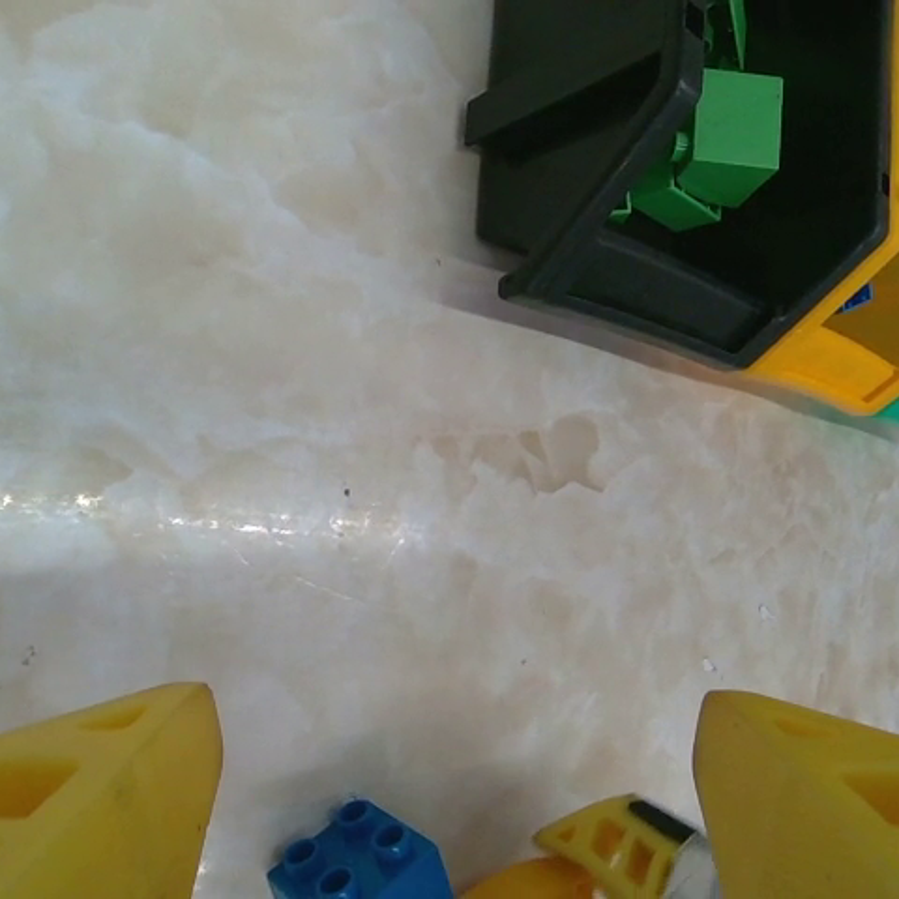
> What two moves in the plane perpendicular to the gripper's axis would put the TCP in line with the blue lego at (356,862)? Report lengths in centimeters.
2 to the left, then 10 down
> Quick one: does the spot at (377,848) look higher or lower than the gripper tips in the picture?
lower
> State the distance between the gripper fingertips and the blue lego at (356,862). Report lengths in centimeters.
11
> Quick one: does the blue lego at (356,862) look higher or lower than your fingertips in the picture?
lower
